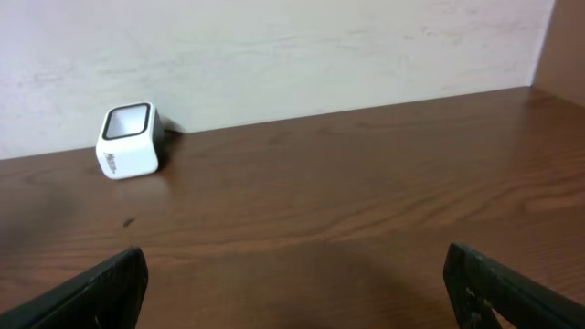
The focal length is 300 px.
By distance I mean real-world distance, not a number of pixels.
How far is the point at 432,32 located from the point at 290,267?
0.501 m

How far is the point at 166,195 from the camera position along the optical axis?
429 mm

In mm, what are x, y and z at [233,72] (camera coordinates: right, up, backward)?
(-105, 170, -556)

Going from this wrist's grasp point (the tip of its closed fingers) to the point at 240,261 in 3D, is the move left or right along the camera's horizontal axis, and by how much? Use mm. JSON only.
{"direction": "left", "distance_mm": 51}

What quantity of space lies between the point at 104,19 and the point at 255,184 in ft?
1.265

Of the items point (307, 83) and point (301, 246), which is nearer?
point (301, 246)

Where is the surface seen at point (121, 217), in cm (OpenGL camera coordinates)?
(-22.7, -7.2, -39.6)

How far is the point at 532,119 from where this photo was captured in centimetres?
49.4

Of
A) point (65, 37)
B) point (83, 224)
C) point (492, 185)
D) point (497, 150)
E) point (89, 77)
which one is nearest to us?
point (492, 185)

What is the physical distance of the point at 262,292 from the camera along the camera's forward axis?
0.900 ft

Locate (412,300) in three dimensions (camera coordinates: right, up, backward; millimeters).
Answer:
(105, -116, -250)

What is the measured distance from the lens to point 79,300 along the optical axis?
0.067m

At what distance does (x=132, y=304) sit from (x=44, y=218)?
0.442m

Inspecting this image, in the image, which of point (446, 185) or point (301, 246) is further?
point (446, 185)

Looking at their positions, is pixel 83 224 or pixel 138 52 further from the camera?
pixel 138 52

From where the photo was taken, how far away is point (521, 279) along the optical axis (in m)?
0.069

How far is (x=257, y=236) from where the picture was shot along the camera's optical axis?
0.338 meters

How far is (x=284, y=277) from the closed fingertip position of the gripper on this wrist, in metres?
0.206

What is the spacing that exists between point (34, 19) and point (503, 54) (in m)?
0.848

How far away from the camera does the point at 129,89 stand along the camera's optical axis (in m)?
0.557

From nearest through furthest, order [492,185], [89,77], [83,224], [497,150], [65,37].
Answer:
[492,185]
[83,224]
[497,150]
[65,37]
[89,77]

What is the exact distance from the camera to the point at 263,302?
26.5 cm

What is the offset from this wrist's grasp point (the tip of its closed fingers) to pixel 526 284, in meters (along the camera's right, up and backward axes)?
(0.053, 0.007, 0.029)

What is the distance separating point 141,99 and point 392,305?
54.8cm

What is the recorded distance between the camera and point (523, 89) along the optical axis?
0.607m

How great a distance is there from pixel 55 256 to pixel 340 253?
333 millimetres

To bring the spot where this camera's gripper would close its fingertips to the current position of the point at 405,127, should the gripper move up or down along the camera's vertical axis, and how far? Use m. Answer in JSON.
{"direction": "up", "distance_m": 0.098}
